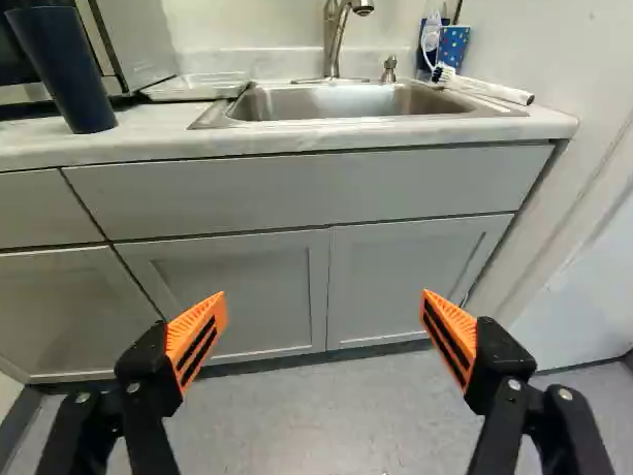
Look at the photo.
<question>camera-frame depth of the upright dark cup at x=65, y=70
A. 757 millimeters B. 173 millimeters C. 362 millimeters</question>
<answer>C</answer>
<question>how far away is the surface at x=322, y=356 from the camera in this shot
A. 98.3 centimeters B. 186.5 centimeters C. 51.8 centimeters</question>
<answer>A</answer>
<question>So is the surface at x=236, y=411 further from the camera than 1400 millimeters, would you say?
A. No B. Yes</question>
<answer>A</answer>
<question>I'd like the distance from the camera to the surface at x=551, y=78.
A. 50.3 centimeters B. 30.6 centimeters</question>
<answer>A</answer>
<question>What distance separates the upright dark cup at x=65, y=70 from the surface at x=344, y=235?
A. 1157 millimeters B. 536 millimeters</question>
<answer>B</answer>
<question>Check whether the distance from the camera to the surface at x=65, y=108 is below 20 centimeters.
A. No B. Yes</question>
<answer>A</answer>
